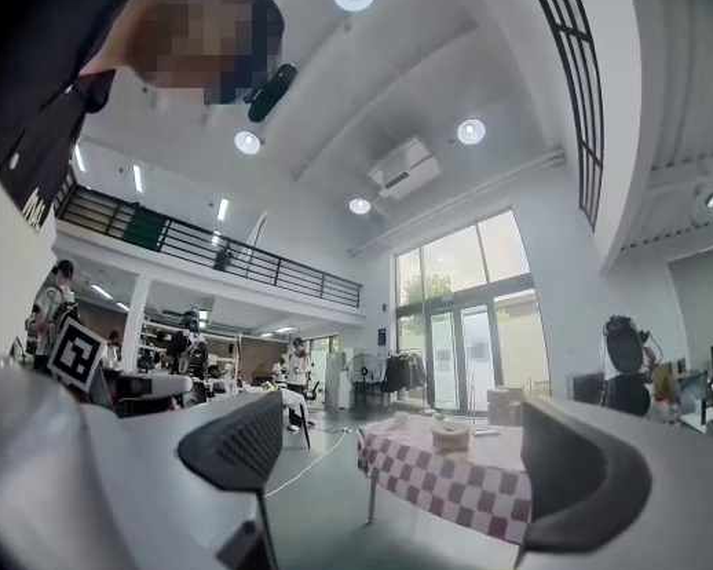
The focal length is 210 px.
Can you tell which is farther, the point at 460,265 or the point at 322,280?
the point at 322,280

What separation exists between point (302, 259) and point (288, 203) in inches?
69.77

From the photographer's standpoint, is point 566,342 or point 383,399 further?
point 383,399

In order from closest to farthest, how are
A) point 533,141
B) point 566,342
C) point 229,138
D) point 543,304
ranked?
1. point 566,342
2. point 543,304
3. point 533,141
4. point 229,138

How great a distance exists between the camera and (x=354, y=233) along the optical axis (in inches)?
286.77

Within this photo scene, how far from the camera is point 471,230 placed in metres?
4.414

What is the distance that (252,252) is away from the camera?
5204 mm

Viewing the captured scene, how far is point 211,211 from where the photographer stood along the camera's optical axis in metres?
6.108

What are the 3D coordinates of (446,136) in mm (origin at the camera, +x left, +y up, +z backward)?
(-1894, 3406, -3852)

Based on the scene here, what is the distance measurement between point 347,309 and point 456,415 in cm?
386.5

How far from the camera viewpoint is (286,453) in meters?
2.220

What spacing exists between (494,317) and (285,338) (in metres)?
8.207

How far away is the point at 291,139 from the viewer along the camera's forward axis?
15.215ft

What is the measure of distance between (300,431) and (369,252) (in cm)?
538.4

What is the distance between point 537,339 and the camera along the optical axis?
2720 millimetres

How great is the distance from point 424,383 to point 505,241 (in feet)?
11.961

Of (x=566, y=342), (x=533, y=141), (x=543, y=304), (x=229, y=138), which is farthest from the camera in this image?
(x=229, y=138)

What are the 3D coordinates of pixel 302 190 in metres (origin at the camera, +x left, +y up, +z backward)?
(1.737, 2.909, -6.203)

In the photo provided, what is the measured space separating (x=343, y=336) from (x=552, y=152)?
742.9 cm

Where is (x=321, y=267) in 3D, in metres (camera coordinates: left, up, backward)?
(1.042, 0.511, -6.173)

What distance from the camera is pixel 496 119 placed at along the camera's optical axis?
10.016 feet

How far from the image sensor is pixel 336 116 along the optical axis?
4037 mm
